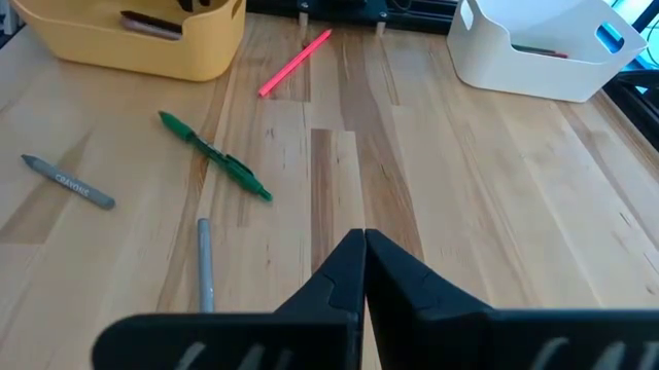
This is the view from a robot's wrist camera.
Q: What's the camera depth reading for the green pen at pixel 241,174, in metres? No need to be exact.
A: 0.27
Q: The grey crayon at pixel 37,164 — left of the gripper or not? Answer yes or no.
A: Yes.
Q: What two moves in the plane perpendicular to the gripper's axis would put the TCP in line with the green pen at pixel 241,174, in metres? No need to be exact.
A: 0.09 to the left and 0.03 down
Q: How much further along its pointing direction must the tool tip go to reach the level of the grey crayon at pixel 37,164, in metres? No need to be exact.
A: 0.15
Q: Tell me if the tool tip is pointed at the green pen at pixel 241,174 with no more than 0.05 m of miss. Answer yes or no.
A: No.
